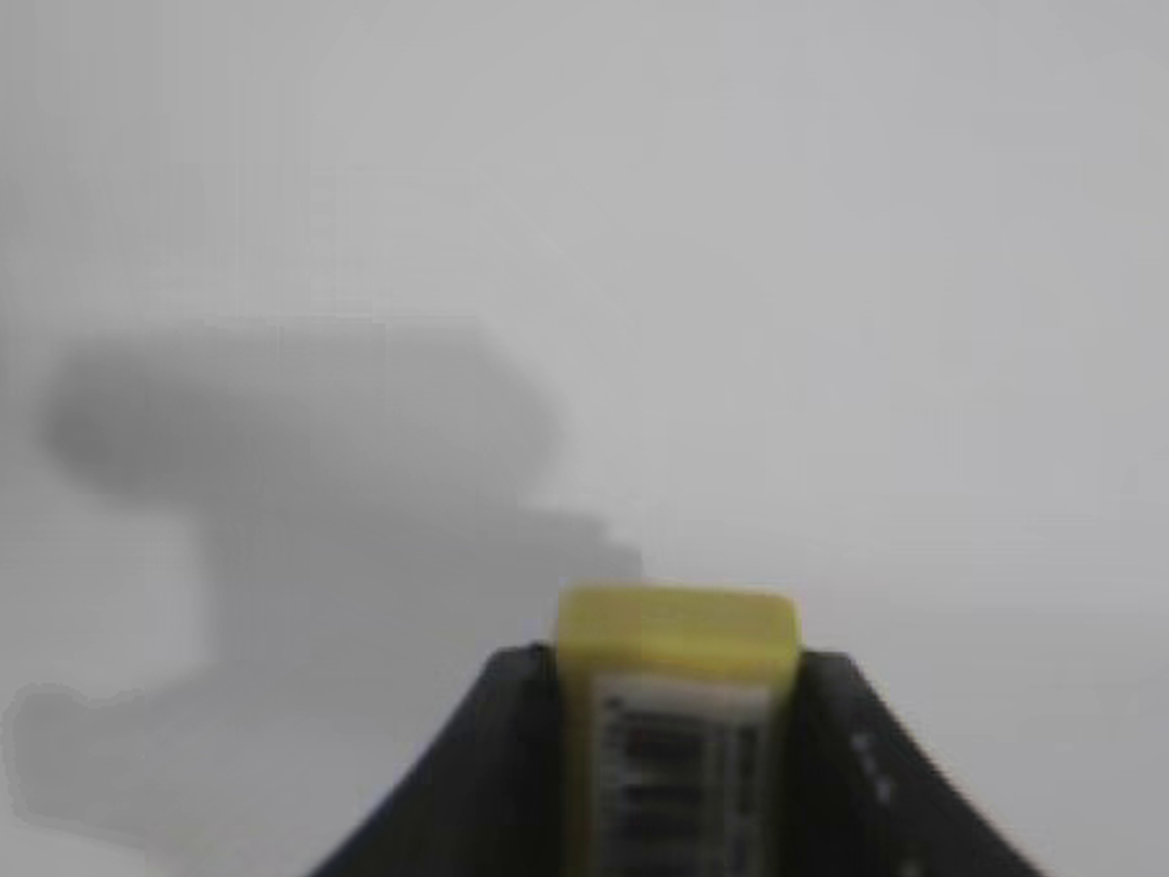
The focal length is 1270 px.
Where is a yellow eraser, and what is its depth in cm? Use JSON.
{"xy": [673, 829], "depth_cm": 10.9}
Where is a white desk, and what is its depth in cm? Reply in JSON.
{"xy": [981, 223], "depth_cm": 19.8}
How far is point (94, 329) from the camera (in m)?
0.23
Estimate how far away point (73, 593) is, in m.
0.24
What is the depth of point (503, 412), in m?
0.22
